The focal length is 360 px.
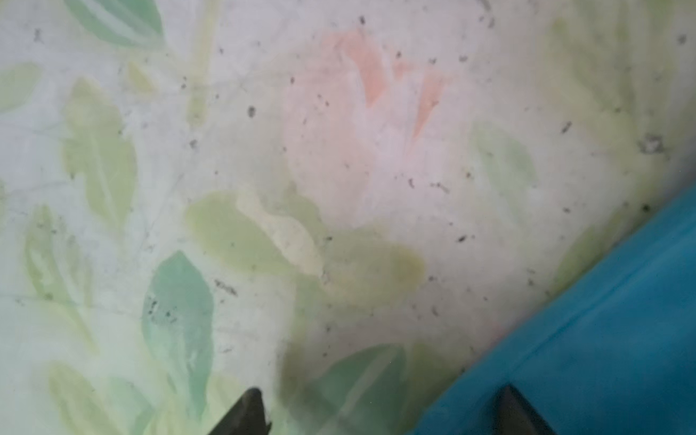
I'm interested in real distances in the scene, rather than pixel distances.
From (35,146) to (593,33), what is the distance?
0.149 m

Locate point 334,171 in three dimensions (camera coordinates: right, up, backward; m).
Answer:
(-0.003, 0.011, -0.093)

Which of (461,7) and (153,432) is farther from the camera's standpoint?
(153,432)

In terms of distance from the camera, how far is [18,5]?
10.3cm

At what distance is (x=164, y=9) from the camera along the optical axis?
0.095 meters

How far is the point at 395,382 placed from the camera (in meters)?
0.101

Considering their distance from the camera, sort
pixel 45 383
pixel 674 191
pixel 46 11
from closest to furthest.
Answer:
pixel 674 191
pixel 46 11
pixel 45 383

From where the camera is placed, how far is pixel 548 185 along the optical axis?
0.083 metres

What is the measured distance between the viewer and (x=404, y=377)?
10.0 cm

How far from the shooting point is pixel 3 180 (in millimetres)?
115

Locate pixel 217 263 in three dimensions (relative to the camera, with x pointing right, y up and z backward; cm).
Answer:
(-3.6, -1.2, -10.5)

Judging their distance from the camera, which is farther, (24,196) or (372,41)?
(24,196)

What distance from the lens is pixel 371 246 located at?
0.311 feet

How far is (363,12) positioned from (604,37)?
0.182ft

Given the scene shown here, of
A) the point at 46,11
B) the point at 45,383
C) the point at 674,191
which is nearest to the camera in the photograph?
the point at 674,191

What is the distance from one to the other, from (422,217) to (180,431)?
0.098m

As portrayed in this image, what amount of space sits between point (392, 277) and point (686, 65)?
0.082m

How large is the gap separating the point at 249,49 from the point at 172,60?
0.021 m

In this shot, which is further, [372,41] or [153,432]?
[153,432]

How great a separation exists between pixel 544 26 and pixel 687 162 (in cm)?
4.4

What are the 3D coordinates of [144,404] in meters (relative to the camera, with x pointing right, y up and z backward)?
(-0.062, -0.054, -0.120)

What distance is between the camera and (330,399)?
0.106 meters

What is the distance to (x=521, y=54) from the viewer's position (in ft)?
0.258
